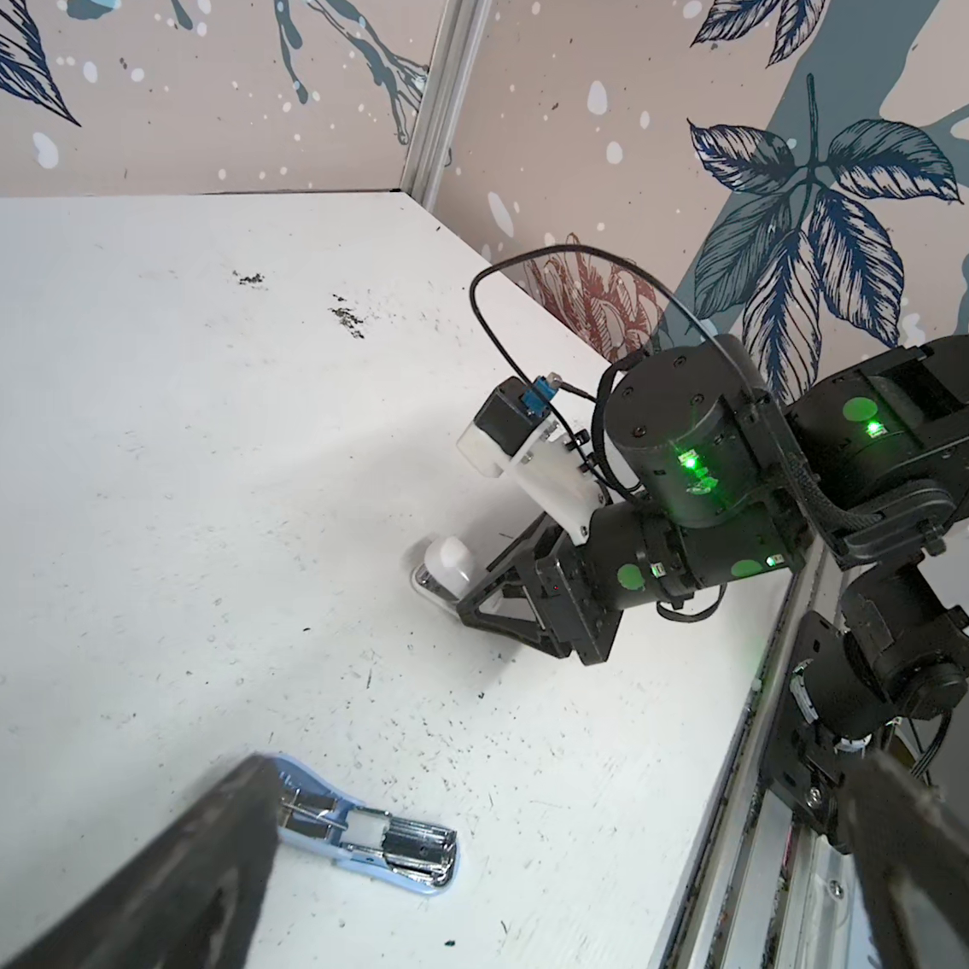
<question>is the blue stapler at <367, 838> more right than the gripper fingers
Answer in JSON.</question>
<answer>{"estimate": false}</answer>
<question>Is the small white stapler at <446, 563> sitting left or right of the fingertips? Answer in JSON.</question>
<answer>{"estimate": "left"}</answer>
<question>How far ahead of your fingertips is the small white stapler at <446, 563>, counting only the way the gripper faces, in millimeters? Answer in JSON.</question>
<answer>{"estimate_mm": 257}</answer>
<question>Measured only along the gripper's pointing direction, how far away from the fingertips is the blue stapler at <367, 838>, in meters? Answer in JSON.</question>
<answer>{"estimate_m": 0.106}</answer>
